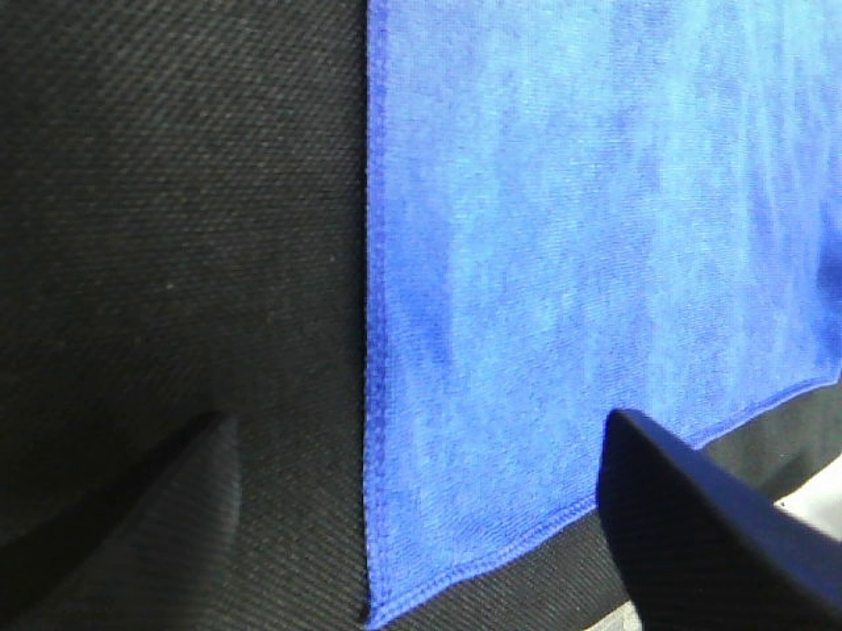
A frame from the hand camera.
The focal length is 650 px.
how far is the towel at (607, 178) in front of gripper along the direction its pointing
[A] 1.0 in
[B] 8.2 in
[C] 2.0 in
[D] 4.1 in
[D] 4.1 in
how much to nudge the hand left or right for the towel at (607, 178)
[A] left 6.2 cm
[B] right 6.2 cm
[B] right 6.2 cm
